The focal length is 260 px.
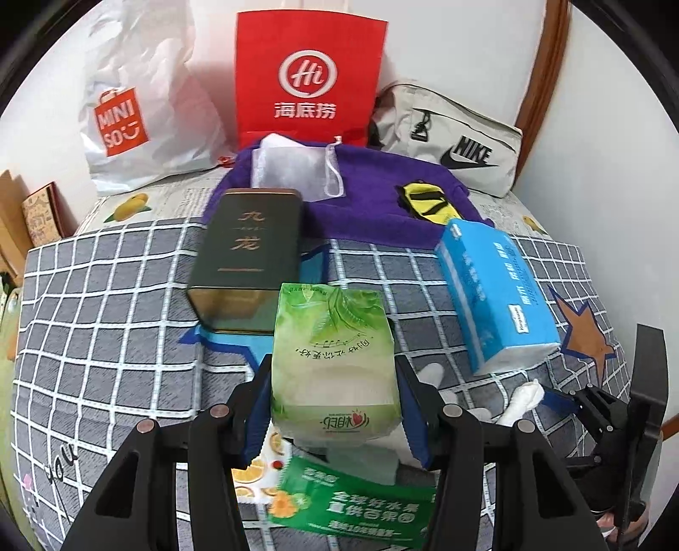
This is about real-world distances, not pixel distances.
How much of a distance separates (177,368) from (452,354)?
233 millimetres

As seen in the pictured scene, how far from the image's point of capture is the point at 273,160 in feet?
0.91

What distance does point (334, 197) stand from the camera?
291mm

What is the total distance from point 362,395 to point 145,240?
274mm

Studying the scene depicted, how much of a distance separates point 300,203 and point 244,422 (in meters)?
0.19

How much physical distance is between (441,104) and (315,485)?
21.71 inches

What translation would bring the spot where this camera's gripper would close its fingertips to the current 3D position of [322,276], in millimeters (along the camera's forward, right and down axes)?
(117, -12, -52)

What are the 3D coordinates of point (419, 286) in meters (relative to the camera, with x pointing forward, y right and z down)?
(0.259, 0.086, -0.008)

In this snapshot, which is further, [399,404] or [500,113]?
[500,113]

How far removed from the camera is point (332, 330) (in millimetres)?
117

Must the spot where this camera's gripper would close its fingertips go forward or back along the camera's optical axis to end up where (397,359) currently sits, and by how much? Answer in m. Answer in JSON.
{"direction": "back", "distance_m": 0.018}

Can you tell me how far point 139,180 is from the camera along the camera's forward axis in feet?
0.97

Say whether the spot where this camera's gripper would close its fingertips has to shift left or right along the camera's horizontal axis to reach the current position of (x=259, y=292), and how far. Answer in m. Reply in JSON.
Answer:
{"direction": "left", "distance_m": 0.047}

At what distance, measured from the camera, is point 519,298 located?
18.8 centimetres

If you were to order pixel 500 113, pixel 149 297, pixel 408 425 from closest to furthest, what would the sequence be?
pixel 408 425 → pixel 149 297 → pixel 500 113

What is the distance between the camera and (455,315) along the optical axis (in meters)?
0.24

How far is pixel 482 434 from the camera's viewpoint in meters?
0.06

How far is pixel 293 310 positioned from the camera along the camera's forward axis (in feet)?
0.40

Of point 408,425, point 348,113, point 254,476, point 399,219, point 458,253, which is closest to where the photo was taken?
point 408,425

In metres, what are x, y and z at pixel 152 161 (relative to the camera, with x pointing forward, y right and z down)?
(0.272, -0.265, -0.194)

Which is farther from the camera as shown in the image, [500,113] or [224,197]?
[500,113]

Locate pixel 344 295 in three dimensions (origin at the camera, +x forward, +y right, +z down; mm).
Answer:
(132, 5, 0)

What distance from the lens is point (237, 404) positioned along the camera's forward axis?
8.1cm

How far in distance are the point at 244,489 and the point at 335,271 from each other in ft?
0.67

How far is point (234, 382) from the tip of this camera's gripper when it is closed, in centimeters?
9.2

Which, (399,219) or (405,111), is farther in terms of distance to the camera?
(405,111)

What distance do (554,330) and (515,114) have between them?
692 mm
